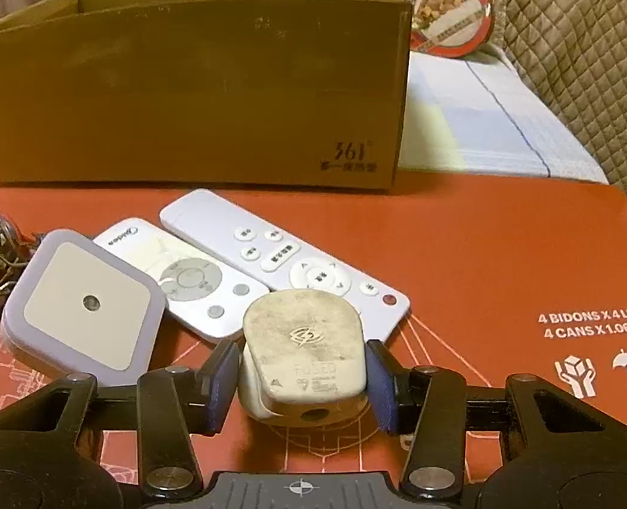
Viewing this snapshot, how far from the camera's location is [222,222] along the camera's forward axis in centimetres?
24.8

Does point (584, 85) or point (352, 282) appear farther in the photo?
point (584, 85)

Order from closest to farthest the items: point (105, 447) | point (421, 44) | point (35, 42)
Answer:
1. point (105, 447)
2. point (35, 42)
3. point (421, 44)

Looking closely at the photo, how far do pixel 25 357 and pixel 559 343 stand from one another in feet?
0.817

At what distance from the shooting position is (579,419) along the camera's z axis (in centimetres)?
7.1

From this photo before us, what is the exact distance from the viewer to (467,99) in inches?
17.40

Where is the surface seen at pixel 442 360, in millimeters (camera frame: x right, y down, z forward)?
(61, 50, 201)

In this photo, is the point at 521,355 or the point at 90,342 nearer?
the point at 90,342

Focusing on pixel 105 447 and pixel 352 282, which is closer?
pixel 105 447

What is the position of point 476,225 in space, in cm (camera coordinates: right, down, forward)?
(10.7, -1.8, 28.1)

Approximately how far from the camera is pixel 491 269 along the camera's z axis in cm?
25.0

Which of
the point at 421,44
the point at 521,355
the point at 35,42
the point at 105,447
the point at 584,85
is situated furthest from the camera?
the point at 584,85

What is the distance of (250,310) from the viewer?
14.4 cm

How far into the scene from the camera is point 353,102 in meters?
0.259

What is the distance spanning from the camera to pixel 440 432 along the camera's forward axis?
72 millimetres

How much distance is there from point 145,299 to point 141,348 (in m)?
0.026

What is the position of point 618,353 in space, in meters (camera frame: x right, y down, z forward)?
(0.166, 0.055, 0.198)

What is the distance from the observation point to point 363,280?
0.741 feet

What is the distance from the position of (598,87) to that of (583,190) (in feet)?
1.586

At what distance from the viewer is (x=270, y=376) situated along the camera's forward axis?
0.126 meters

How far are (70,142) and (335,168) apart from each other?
0.192 metres

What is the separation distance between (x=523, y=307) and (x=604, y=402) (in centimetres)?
7.1

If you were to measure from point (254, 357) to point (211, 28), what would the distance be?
19.1 centimetres
